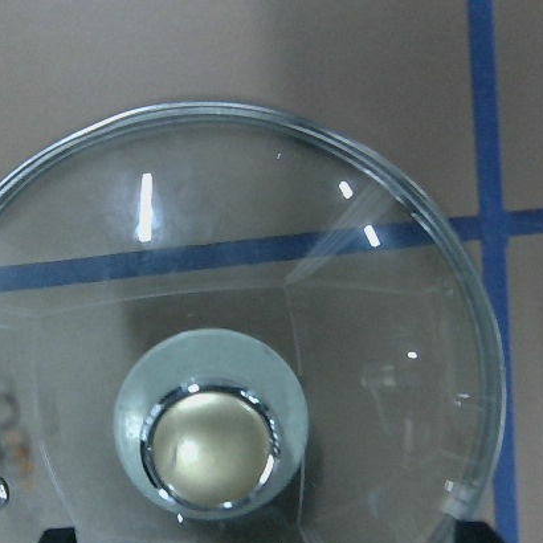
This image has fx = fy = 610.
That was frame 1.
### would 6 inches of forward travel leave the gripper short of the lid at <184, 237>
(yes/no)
No

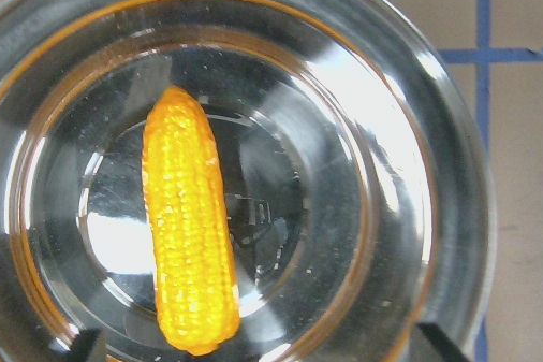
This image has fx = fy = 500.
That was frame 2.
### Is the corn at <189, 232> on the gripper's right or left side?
For the corn at <189, 232>, it's left.

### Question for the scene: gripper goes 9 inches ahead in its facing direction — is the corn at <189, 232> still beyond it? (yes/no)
No

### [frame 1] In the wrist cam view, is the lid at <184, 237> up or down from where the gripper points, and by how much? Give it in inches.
About 3.2 inches up.

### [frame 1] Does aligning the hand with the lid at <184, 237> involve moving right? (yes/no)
No

